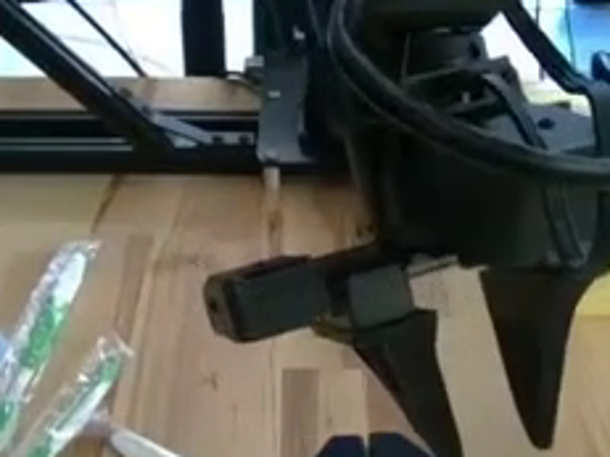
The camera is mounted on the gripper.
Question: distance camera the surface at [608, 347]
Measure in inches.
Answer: 19.1 in

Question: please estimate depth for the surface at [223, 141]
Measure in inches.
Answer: 25.7 in

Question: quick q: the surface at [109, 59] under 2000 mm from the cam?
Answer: Yes

